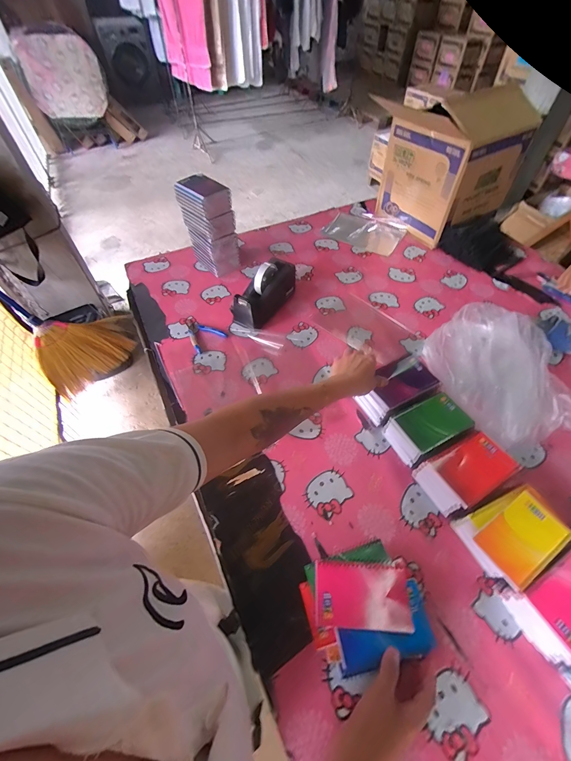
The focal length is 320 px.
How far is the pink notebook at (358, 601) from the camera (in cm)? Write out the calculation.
Opposite edges: (314, 595), (408, 595)
Physical span ~ 13.6 cm
Span in the image = 408 - 314 = 94 px
Depth = focal length * physical span / span in the image = 320 * 13.6 / 94 = 46.3 cm
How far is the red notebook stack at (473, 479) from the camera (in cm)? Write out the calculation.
Opposite edges: (432, 501), (500, 447)
Physical span ~ 15.5 cm
Span in the image = sqrt((500 - 432)**2 + (501 - 447)**2) = 87 px
Depth = focal length * physical span / span in the image = 320 * 15.5 / 87 = 57.0 cm
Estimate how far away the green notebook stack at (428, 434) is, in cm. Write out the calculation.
Opposite edges: (393, 450), (460, 408)
Physical span ~ 15.4 cm
Span in the image = sqrt((460 - 393)**2 + (450 - 408)**2) = 79 px
Depth = focal length * physical span / span in the image = 320 * 15.4 / 79 = 62.4 cm
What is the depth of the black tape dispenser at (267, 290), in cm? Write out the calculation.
Opposite edges: (291, 263), (238, 325)
Physical span ~ 21.4 cm
Span in the image = sqrt((291 - 238)**2 + (325 - 263)**2) = 82 px
Depth = focal length * physical span / span in the image = 320 * 21.4 / 82 = 83.5 cm
